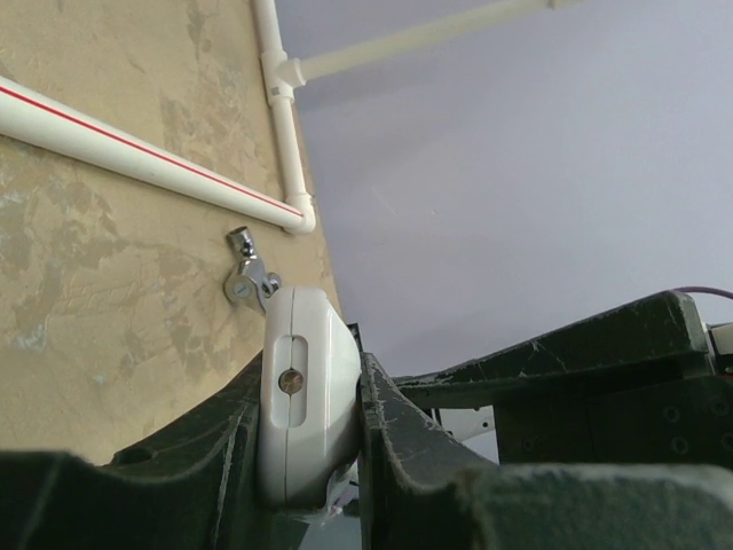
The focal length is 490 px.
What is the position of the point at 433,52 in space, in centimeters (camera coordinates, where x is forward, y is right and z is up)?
(76.3, 10.3, 34.3)

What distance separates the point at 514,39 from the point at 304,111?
0.341 metres

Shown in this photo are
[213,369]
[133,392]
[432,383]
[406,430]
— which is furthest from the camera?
[213,369]

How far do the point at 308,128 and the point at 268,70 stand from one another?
193 millimetres

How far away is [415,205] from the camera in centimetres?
79.9

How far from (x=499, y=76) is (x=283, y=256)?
0.446 metres

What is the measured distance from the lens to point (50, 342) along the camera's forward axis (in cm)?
23.7

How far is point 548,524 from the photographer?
0.035m

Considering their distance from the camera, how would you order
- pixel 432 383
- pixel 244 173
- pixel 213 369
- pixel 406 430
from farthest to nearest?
1. pixel 244 173
2. pixel 213 369
3. pixel 432 383
4. pixel 406 430

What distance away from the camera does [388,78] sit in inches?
30.66

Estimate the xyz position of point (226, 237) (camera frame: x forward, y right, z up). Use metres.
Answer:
(0.443, -0.128, 0.034)

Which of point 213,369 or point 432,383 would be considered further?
point 213,369

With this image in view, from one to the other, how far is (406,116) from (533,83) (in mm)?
194

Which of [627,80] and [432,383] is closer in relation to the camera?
[432,383]

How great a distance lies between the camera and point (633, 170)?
2.436 feet

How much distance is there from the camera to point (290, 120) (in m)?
0.624

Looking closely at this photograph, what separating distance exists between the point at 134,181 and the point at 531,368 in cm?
28.2

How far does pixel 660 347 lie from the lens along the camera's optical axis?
0.514 ft

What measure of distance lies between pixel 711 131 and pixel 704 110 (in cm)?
3.1

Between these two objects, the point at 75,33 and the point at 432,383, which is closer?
the point at 432,383

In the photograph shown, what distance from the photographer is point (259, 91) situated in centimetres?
60.2

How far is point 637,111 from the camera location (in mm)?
730

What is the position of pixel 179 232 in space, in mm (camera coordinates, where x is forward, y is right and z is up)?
(368, -143, 33)
